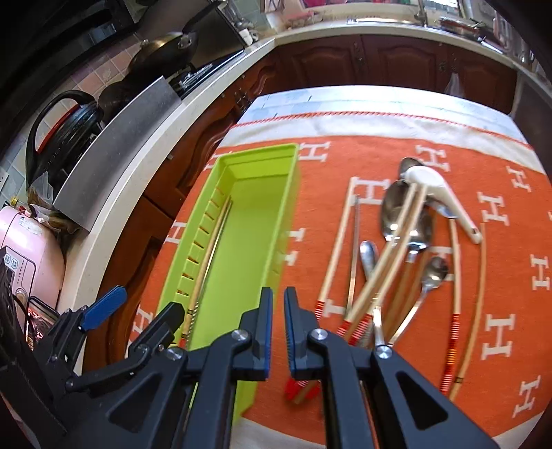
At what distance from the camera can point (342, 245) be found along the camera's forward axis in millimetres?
206

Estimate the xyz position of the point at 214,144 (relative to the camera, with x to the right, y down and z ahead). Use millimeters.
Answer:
(-154, -230, 465)

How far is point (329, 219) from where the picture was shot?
8.86 inches

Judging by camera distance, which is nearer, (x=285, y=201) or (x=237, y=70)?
(x=285, y=201)

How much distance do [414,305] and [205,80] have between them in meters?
0.656

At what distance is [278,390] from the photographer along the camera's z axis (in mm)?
158

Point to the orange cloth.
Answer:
[500, 276]

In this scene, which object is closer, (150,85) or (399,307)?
(399,307)

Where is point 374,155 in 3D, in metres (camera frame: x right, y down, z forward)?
(0.130, -0.109, 0.244)

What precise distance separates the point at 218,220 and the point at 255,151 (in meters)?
0.102

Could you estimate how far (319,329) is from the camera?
0.082 metres

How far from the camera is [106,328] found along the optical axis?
0.838 ft

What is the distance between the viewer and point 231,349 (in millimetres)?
71

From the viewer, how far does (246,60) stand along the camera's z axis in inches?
18.21

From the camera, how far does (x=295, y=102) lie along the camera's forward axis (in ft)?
1.256

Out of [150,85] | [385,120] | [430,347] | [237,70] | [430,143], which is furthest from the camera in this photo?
[237,70]

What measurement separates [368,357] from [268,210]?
211 millimetres

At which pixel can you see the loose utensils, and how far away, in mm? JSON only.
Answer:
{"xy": [407, 242], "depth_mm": 167}

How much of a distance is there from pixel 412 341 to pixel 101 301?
27.4 centimetres
